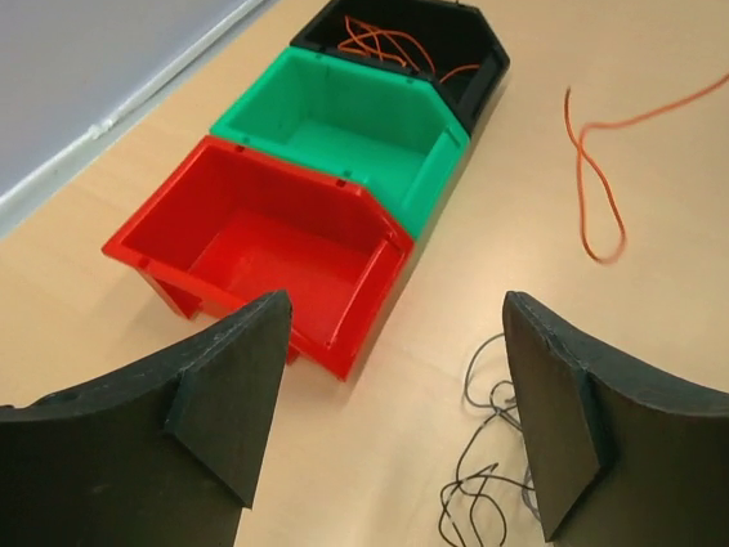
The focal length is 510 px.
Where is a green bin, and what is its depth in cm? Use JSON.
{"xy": [370, 128], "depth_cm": 47.0}
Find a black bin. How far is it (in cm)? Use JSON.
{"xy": [454, 31], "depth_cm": 48.6}
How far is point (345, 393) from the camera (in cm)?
35.7
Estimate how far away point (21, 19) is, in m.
0.42
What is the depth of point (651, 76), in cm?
54.1
